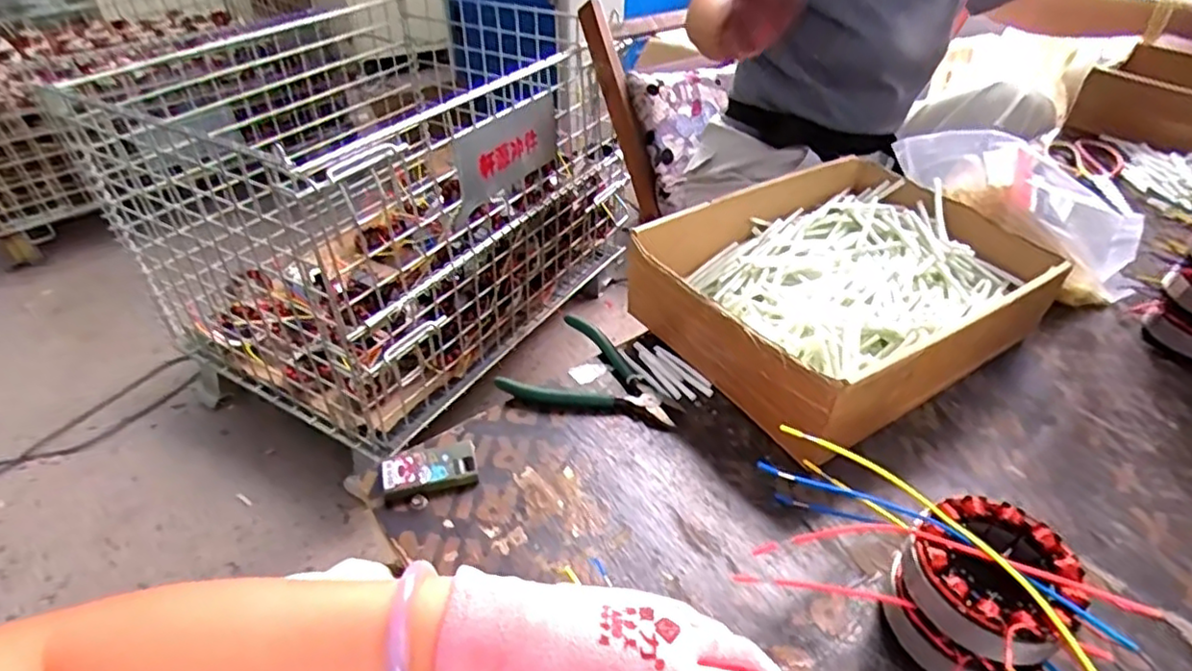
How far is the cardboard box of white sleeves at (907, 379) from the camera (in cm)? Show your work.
Opposite edges: (628, 307), (1068, 264)
Real size ≈ 40.9 cm
Apparent size = √((1068 - 628)² + (307 - 264)²) = 442 px
Focal length ≈ 660 px
Depth = focal length · real size / apparent size = 660 · 40.9 / 442 = 61.1 cm
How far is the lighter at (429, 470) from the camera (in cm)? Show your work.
Opposite edges: (381, 480), (475, 461)
Real size ≈ 7.1 cm
Apparent size = √((475 - 381)² + (480 - 461)²) = 96 px
Depth = focal length · real size / apparent size = 660 · 7.1 / 96 = 48.8 cm
